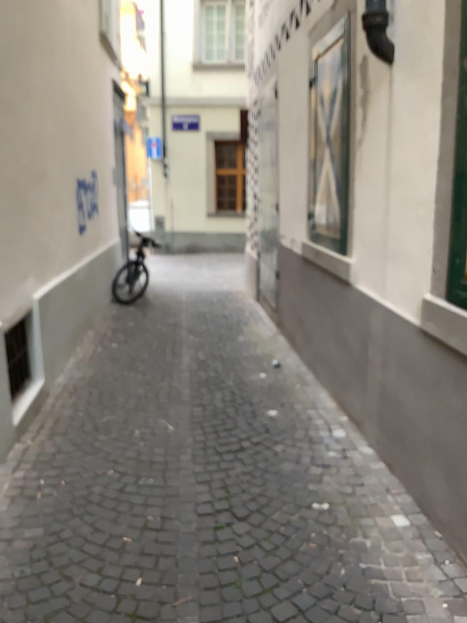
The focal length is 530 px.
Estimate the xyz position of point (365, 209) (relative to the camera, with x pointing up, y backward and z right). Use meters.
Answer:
(0.60, -3.15, 0.78)

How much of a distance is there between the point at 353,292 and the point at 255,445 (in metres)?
1.16

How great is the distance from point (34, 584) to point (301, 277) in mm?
3249

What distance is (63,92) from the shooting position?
4.75m

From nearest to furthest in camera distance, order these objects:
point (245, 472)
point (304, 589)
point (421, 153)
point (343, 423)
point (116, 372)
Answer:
point (304, 589) < point (421, 153) < point (245, 472) < point (343, 423) < point (116, 372)

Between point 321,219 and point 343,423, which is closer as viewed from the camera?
point 343,423

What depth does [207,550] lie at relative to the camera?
2244 millimetres

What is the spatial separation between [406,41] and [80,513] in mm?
2669

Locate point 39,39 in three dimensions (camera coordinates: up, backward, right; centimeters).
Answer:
(203, -397, -147)

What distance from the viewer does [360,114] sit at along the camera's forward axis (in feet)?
10.2

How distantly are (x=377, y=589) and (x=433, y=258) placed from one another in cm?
134

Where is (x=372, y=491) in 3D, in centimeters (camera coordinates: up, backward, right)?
(-90, -262, 68)

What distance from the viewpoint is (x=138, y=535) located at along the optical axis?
7.63ft

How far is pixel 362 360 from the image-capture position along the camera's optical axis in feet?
10.6

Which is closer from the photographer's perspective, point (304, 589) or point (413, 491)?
point (304, 589)

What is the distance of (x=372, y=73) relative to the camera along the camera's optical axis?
290 cm

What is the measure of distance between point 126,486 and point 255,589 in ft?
3.11

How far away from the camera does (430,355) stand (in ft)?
7.64

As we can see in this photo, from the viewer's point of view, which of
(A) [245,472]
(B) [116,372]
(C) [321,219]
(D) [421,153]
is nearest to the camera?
(D) [421,153]

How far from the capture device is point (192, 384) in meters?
4.20

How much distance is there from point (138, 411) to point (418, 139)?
2455 mm

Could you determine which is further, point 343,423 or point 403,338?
point 343,423

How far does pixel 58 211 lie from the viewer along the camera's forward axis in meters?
4.53
